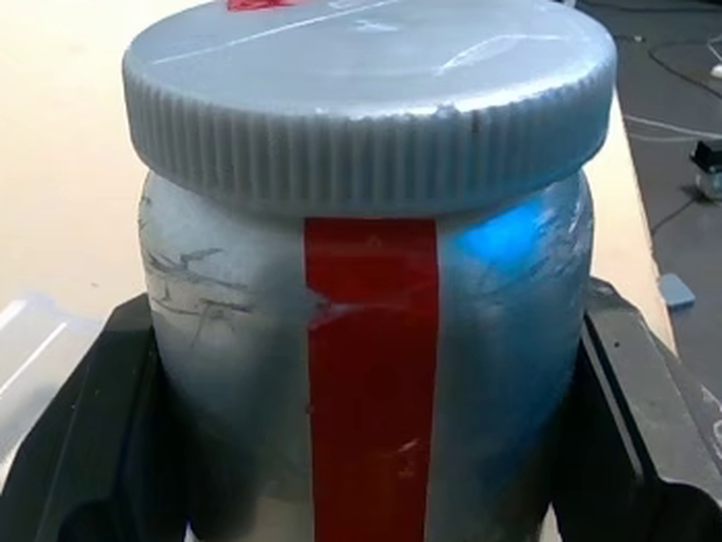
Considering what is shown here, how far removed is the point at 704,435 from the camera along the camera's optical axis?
0.09 m

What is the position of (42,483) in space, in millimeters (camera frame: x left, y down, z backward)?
(32, 21, -79)

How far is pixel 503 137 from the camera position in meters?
0.07

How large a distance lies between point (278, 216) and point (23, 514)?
1.47 inches

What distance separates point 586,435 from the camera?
0.316 feet

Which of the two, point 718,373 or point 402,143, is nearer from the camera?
point 402,143

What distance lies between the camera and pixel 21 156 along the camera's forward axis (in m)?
0.48

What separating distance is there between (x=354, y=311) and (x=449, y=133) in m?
0.02

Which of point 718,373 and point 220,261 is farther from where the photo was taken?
point 718,373

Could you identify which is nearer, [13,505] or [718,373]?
[13,505]

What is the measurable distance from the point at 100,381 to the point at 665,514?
0.202 feet

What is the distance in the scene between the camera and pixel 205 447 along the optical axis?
9.4 cm

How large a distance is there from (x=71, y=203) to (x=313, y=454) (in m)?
0.39

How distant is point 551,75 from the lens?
3.01 inches

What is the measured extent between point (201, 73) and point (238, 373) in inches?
1.21

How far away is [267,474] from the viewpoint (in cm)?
8.9

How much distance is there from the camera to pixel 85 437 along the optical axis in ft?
0.28

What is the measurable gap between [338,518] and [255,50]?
0.05 meters

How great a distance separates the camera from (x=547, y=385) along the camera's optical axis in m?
0.09

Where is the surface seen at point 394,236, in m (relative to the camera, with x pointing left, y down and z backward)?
(-0.003, -0.003, -0.076)

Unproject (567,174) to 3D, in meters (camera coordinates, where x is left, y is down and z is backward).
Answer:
(-0.020, -0.010, -0.082)
